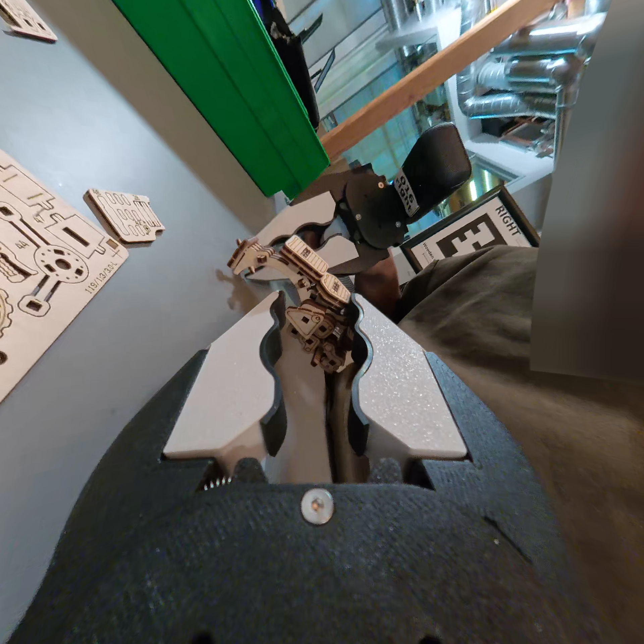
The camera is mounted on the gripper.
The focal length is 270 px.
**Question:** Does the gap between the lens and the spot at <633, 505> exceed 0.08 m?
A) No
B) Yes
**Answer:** B

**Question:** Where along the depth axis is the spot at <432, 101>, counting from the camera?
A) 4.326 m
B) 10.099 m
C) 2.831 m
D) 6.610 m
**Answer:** A

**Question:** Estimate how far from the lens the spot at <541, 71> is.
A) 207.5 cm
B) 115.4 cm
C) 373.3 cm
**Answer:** A

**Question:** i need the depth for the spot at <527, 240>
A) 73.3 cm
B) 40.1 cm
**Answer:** A

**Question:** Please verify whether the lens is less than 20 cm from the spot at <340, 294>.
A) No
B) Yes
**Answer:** B

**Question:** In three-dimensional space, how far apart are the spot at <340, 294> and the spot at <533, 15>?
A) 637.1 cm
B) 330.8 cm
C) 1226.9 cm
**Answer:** B

